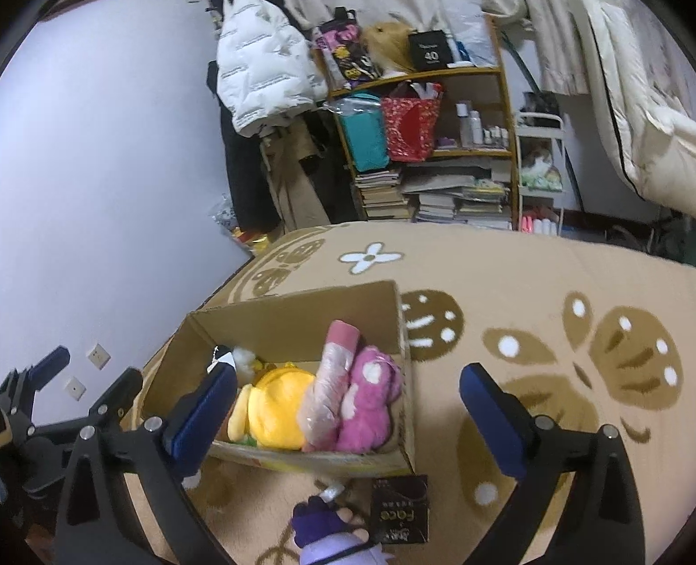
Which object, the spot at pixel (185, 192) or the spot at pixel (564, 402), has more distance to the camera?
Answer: The spot at pixel (185, 192) is the farther one.
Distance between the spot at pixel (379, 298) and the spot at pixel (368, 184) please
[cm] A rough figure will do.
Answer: Best guess: 97 cm.
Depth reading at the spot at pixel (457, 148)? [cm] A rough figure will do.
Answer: That's 91 cm.
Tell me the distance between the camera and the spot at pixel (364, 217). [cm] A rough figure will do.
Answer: Close to 126 cm.
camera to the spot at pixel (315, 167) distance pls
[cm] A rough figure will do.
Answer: Looks like 116 cm.
